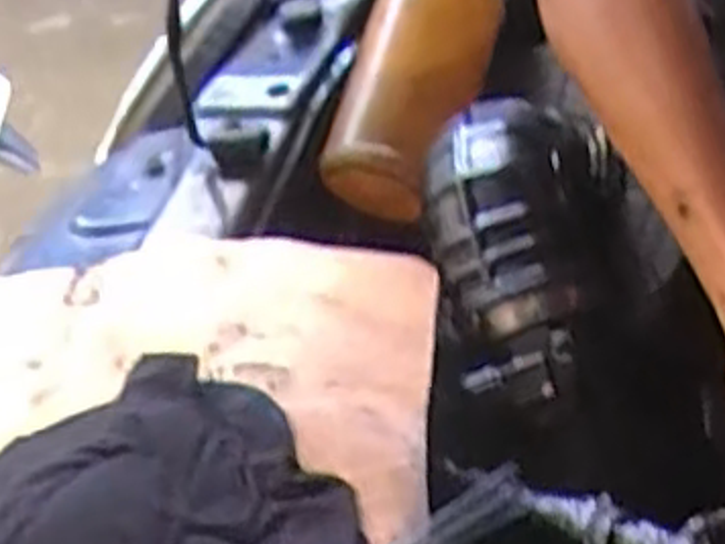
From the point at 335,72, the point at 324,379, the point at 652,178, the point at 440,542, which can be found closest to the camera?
the point at 440,542

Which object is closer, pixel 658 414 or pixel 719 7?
pixel 658 414

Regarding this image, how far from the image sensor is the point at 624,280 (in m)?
0.671

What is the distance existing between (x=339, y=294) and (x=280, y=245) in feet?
0.181

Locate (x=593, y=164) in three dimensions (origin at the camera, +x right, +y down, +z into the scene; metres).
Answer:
(0.148, -0.069, 0.737)

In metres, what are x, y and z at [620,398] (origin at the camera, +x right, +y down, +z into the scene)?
(0.138, 0.068, 0.618)

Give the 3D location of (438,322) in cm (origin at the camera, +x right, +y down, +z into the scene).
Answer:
(4.1, 2.7, 61.8)

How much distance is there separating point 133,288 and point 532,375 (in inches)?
8.78

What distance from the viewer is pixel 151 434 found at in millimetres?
521

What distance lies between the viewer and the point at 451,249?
64.3cm

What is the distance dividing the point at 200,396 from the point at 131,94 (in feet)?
1.417

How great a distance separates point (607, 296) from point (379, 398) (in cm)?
18.7

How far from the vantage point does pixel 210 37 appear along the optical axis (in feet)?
2.928

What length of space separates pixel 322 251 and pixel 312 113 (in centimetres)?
15.5

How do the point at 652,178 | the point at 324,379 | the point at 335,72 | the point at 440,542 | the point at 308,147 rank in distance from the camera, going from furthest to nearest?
1. the point at 335,72
2. the point at 308,147
3. the point at 652,178
4. the point at 324,379
5. the point at 440,542

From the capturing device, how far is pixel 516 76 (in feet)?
2.728

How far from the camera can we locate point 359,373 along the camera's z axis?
54.1 centimetres

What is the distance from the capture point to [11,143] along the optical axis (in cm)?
216.8

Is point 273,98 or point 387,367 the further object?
point 273,98

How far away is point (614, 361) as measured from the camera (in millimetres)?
623

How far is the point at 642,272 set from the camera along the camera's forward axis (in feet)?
2.269

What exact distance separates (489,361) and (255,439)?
0.145 metres

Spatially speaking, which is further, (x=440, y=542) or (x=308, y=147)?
(x=308, y=147)
